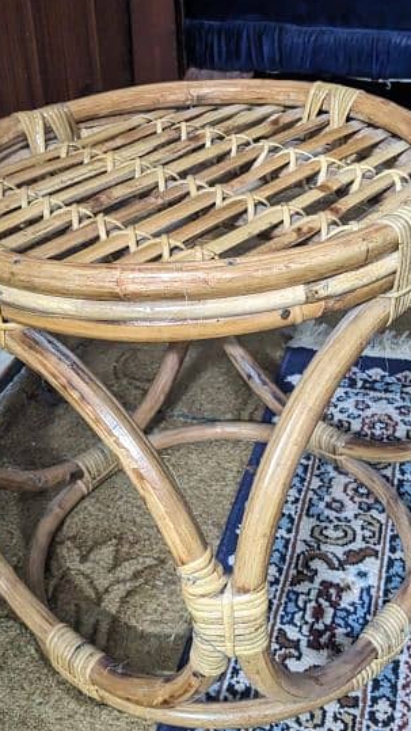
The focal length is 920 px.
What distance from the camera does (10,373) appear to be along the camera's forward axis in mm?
1087

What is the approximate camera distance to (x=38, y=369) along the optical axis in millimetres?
588

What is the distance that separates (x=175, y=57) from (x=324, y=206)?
0.83 metres

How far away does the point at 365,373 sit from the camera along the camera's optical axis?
1.07 meters

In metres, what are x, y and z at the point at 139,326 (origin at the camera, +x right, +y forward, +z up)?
(-0.04, 0.55, 0.02)

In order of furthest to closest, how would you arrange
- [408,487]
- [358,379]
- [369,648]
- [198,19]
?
1. [198,19]
2. [358,379]
3. [408,487]
4. [369,648]

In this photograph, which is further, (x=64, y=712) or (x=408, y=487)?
(x=408, y=487)

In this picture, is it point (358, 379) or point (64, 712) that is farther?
point (358, 379)

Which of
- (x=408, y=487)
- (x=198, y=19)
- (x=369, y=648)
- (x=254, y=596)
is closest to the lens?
(x=254, y=596)

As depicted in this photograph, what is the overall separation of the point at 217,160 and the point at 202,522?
0.34 metres

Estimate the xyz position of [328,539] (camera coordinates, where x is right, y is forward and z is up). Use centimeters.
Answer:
(11, 85, -16)

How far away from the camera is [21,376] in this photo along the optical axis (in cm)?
110

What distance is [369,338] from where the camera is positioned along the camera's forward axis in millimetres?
589

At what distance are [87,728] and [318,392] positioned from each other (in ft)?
1.08

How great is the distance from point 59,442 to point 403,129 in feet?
1.61

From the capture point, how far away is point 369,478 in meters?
0.88

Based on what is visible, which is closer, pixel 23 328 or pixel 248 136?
pixel 23 328

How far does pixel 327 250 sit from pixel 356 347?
73 millimetres

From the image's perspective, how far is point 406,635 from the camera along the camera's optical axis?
71 cm

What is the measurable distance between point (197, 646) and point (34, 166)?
39 cm

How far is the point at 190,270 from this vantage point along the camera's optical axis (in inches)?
20.6

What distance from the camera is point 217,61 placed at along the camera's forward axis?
1.52 meters

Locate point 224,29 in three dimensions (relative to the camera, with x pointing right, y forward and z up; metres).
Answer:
(0.03, 1.49, 0.55)
